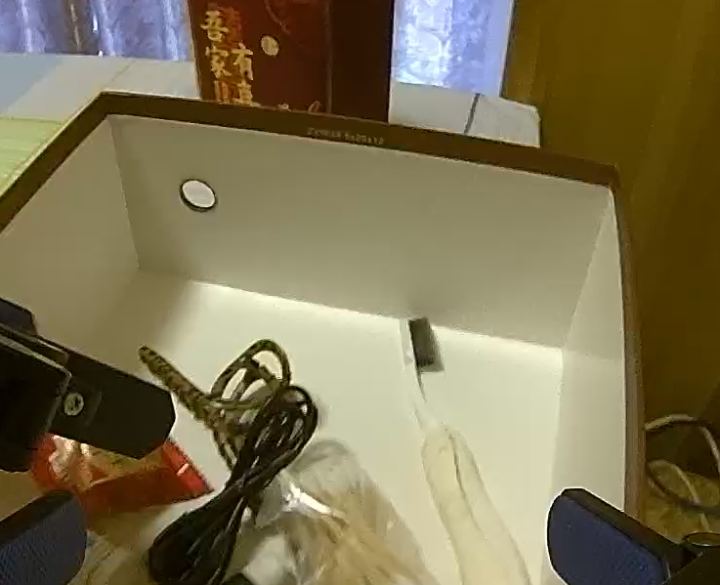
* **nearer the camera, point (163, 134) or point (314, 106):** Point (163, 134)
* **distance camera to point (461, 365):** 363 millimeters
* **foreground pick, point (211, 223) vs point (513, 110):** Point (211, 223)
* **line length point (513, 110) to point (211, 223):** 287 millimeters
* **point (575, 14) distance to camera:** 505 millimeters
